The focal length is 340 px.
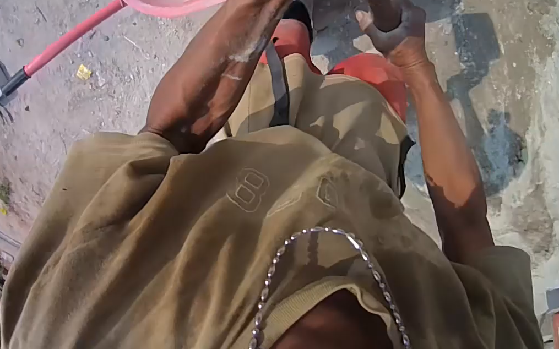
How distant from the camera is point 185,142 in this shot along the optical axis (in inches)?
11.92

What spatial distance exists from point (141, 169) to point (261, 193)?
0.317 ft

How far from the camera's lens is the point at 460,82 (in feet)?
3.660

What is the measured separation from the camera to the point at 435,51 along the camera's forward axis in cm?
109.2

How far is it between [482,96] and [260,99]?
1.014 m

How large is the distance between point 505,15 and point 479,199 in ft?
3.495

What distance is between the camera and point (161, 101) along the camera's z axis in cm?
27.7

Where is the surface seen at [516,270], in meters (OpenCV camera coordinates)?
(0.240, 0.111, 0.280)

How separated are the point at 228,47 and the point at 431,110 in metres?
0.287

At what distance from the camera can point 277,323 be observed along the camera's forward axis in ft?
0.532

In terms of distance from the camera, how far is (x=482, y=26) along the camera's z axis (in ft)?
3.351

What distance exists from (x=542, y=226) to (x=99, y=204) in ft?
4.436

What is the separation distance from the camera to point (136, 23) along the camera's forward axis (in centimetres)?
112.0

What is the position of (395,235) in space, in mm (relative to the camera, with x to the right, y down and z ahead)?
(97, 54, 275)

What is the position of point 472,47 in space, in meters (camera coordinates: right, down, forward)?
(0.727, -0.444, 1.058)

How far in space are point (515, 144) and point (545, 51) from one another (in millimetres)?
421

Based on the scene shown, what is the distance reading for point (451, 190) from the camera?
0.389 metres

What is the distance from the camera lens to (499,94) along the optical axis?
106.5 cm
